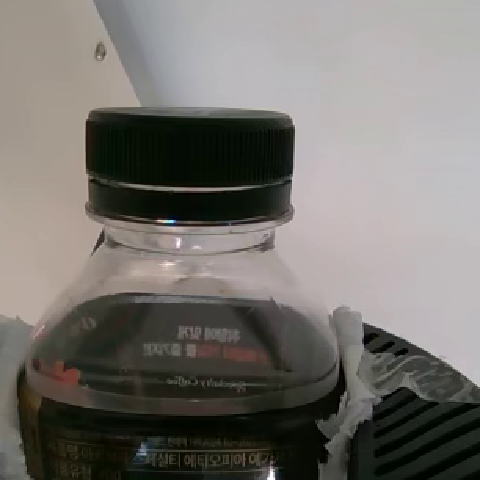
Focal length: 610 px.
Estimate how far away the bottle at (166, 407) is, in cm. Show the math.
True size ≈ 5.2 cm
Edges: (19, 407), (334, 407)
Size in the image = 334 - 19 = 315 px
Distance = focal length · true size / size in the image = 610 · 5.2 / 315 = 10.1 cm
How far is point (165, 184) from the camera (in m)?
0.096
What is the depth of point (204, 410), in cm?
9.2
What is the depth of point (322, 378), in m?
0.101
